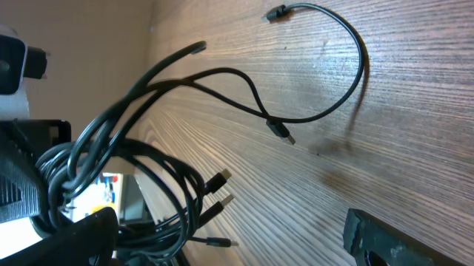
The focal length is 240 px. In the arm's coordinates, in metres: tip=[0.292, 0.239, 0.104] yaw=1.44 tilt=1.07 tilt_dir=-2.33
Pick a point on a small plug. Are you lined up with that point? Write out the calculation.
Small plug: pixel (284, 130)
Spot straight below the gripper: (379, 197)
Offset right in the image ~ -0.074 m
Offset up in the image ~ 0.052 m
Image right, in the arm's axes = (cos(yaw), sin(yaw)) = (cos(1.44), sin(1.44)) = (0.130, 0.991)
Image up, in the arm's axes = (-sin(yaw), cos(yaw)) = (-0.991, 0.130)
Move = offset right * image right + offset up * image up = -0.074 * (0.130, 0.991) + 0.052 * (-0.991, 0.130) = (-0.061, -0.067) m
Target = tip + move = (0.292, 0.239) + (-0.061, -0.067) = (0.231, 0.172) m
Length of the move = sqrt((-0.061)**2 + (-0.067)**2) = 0.091 m
Lined up (within 0.02 m)? 0.091 >= 0.02, so no
